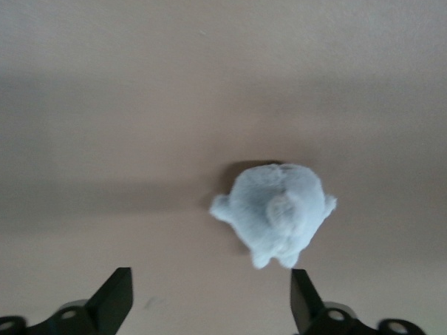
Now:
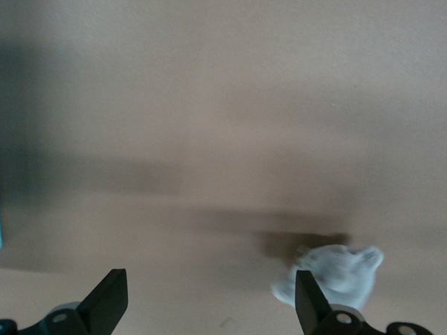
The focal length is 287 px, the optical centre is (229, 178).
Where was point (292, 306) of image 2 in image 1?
[219, 277]
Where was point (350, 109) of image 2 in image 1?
[224, 35]
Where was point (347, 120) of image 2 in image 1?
[224, 49]
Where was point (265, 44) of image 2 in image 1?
out of view
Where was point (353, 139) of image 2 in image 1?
[237, 71]
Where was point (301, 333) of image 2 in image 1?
[239, 307]
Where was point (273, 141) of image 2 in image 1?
[142, 84]
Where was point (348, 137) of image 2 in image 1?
[230, 70]
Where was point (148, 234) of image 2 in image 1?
[31, 211]
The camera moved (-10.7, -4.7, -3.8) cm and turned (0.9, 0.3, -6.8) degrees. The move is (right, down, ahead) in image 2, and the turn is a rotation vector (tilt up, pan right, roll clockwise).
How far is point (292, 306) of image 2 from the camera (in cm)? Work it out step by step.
In image 1: (219, 277)
Lens distortion: small
Without the rotation = (219, 277) rotated by (-0.9, -0.3, 6.8) degrees = (205, 280)
Parallax in x = 205 − 292 = -87 px
Pixels from centre = 205 − 229 = -24 px
Depth = (focal length × move right − pixels from centre × move ahead) / parallax = (287 × (-10.7) − (-24) × (-3.8)) / (-87) = (-3070.9 − 91.2) / (-87) = -3162.1 / (-87) = 36.3 cm
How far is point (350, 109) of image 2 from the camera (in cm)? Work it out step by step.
In image 1: (224, 35)
Lens distortion: small
Without the rotation = (224, 35) rotated by (-0.9, -0.3, 6.8) degrees = (239, 41)
Parallax in x = 239 − 350 = -111 px
Pixels from centre = 239 − 229 = 10 px
Depth = (focal length × move right − pixels from centre × move ahead) / parallax = (287 × (-10.7) − 10 × (-3.8)) / (-111) = (-3070.9 − (-38)) / (-111) = -3032.9 / (-111) = 27.3 cm
